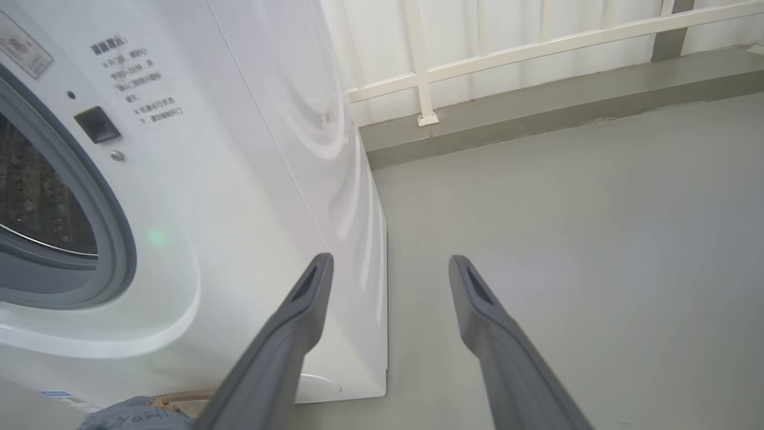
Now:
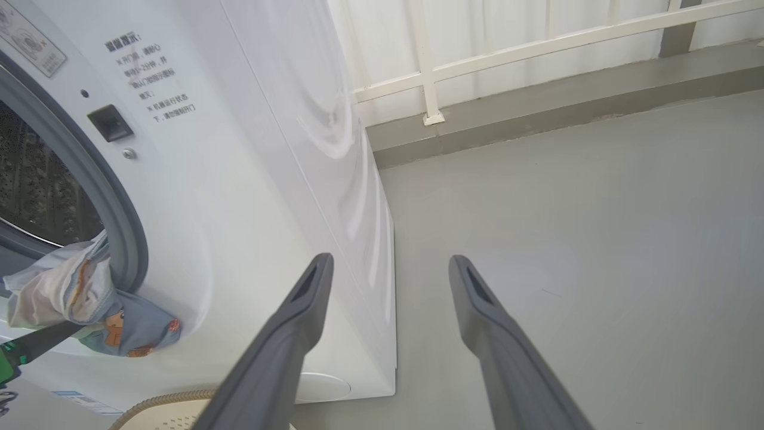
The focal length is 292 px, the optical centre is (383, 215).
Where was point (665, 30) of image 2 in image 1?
[657, 34]
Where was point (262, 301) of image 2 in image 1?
[251, 303]
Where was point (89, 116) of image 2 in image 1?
[76, 117]
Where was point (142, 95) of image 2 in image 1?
[128, 98]
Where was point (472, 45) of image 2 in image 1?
[467, 46]
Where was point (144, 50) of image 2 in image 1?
[130, 53]
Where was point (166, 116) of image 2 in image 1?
[152, 118]
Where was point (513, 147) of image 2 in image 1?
[506, 148]
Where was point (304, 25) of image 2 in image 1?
[296, 26]
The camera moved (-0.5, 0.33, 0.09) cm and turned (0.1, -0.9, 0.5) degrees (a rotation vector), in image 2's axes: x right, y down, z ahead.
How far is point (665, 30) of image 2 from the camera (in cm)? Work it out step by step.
Match in image 1: (657, 34)
Lens distortion: too large to triangulate
Depth by eye ~ 89.9 cm
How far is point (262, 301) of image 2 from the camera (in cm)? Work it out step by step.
Match in image 1: (251, 303)
Lens distortion: small
With the camera's turn undone = (251, 303) rotated by (-0.1, 0.9, -0.5) degrees = (257, 304)
Disparity in x = 257 - 262 = -5 px, too small to triangulate
Depth by eye ~ 27.2 cm
